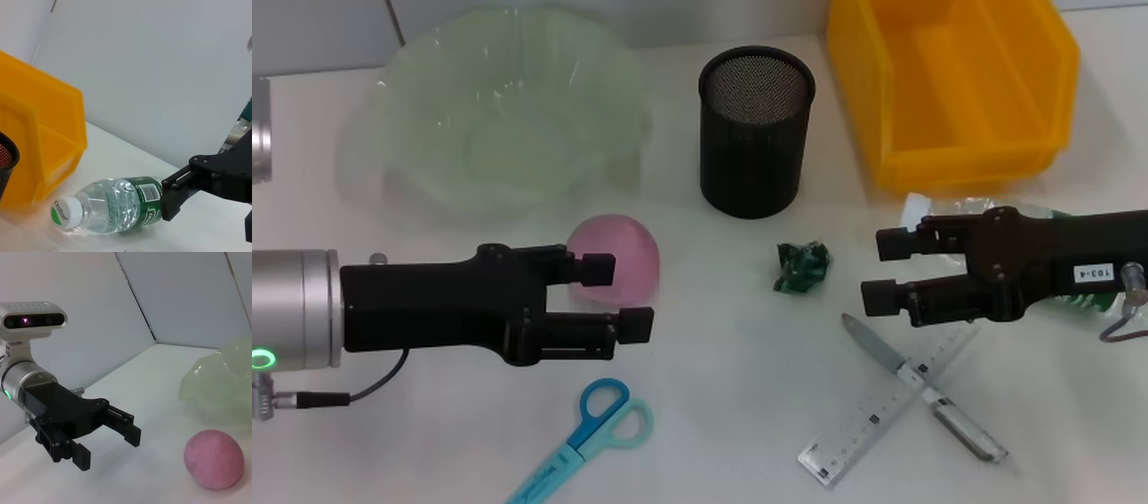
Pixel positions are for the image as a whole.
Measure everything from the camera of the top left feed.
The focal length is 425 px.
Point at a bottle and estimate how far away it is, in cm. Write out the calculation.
Location: (113, 205)
Endpoints: (104, 179), (108, 234)
Size in the image = sqrt((108 - 104)^2 + (234 - 179)^2) = 55 px
True size ≈ 6.0 cm
Distance from the camera = focal length * true size / size in the image = 425 * 6.0 / 55 = 46.4 cm
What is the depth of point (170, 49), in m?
0.773
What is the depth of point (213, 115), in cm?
78.5
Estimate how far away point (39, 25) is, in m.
0.798
